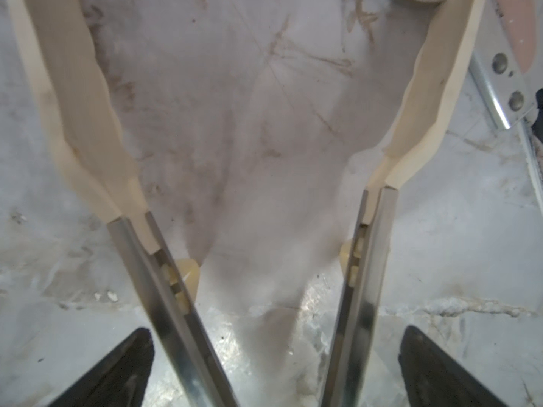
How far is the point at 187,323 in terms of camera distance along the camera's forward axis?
0.276 feet

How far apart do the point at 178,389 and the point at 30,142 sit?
12.0 centimetres

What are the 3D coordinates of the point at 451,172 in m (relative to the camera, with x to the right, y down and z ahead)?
(0.094, -0.015, 0.130)

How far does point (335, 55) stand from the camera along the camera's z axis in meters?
0.111

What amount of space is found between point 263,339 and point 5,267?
0.372 feet

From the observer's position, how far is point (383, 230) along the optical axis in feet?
0.293

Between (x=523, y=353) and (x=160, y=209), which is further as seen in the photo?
(x=523, y=353)

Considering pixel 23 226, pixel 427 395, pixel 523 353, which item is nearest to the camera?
pixel 427 395

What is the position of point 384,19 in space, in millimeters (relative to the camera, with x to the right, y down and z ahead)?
(51, -78, 111)

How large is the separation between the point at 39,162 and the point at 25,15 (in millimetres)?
56

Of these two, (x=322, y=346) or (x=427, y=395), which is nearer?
(x=427, y=395)

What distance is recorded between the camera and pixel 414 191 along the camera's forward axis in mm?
128

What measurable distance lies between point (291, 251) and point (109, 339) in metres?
0.090

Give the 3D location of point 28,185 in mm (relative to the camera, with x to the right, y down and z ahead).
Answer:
(-96, -7, 102)

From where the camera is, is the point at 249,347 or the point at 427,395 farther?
the point at 249,347

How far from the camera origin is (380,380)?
5.70 inches

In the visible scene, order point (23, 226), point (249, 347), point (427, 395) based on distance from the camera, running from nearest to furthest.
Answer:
point (427, 395) < point (23, 226) < point (249, 347)

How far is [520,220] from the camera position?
0.141m

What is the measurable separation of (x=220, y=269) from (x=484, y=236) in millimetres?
144

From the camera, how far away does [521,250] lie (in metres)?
0.145

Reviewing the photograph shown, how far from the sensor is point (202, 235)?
0.116 meters

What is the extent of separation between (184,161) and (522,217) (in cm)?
18.4

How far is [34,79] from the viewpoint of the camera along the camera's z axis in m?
0.065
